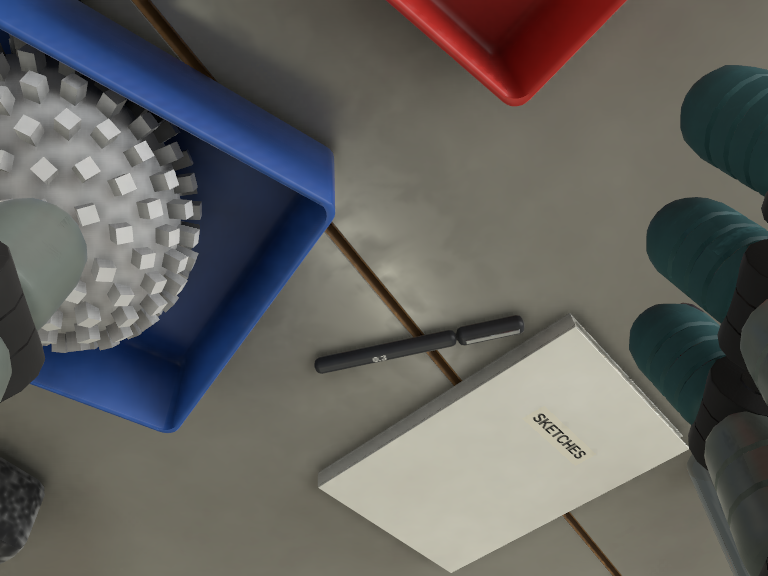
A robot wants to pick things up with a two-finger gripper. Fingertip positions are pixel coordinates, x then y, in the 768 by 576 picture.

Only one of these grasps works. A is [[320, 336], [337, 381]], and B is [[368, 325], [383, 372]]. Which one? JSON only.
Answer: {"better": "B", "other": "off_balance"}

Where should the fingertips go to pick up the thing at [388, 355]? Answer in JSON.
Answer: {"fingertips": [[413, 322], [422, 358]]}

